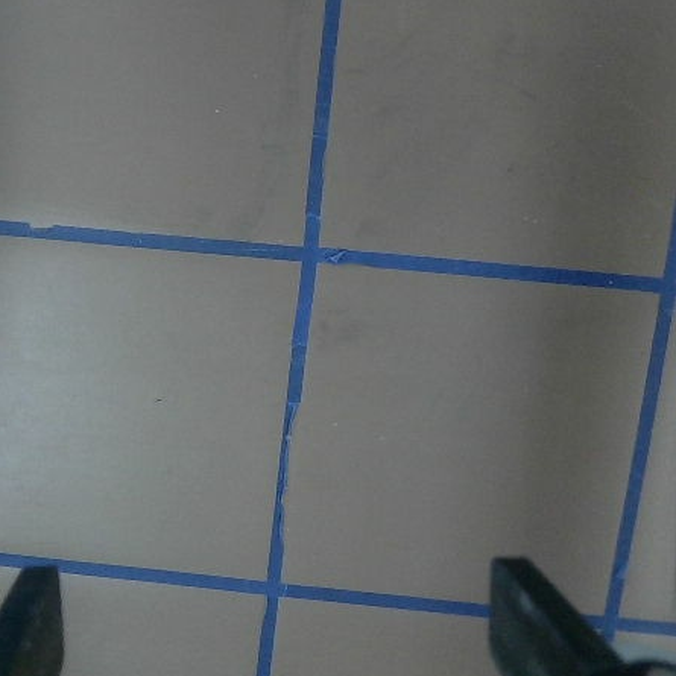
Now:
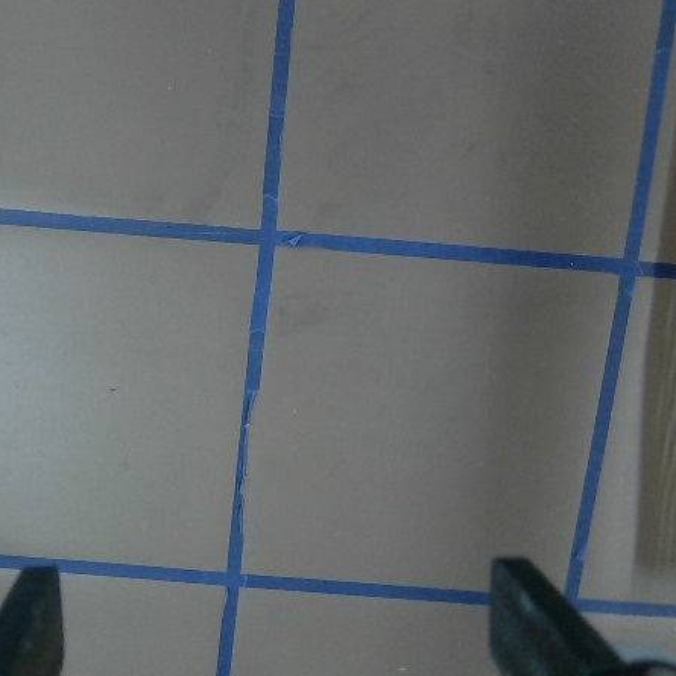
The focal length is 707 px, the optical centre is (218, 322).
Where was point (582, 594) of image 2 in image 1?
[622, 613]
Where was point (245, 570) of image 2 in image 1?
[285, 580]
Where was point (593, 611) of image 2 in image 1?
[632, 631]
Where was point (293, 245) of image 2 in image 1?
[335, 262]
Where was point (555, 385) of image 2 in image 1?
[594, 402]
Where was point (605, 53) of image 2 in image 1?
[644, 76]
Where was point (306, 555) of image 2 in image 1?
[344, 566]
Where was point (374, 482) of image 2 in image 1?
[413, 495]
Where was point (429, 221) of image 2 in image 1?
[468, 239]
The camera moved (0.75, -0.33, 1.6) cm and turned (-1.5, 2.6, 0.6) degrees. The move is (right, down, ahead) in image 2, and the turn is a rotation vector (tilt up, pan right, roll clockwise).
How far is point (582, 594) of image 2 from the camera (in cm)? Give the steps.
Match in image 1: (622, 613)
Lens distortion: small
With the camera's turn undone = (622, 613) rotated by (1.5, -2.6, -0.6) degrees = (579, 581)
Disparity in y = 581 - 594 = -13 px
Pixels from centre = 581 - 322 = 259 px
Depth = (focal length * move down - pixels from centre * move ahead) / disparity = (707 * (-0.33) - 259 * 1.6) / (-13) = (-233.31 - 414.4) / (-13) = -647.71 / (-13) = 49.8 cm
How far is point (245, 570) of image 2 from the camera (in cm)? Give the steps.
Match in image 1: (285, 580)
Lens distortion: small
With the camera's turn undone = (285, 580) rotated by (1.5, -2.6, -0.6) degrees = (255, 558)
Disparity in y = 558 - 570 = -12 px
Pixels from centre = 558 - 322 = 236 px
Depth = (focal length * move down - pixels from centre * move ahead) / disparity = (707 * (-0.33) - 236 * 1.6) / (-12) = (-233.31 - 377.6) / (-12) = -610.91 / (-12) = 50.9 cm
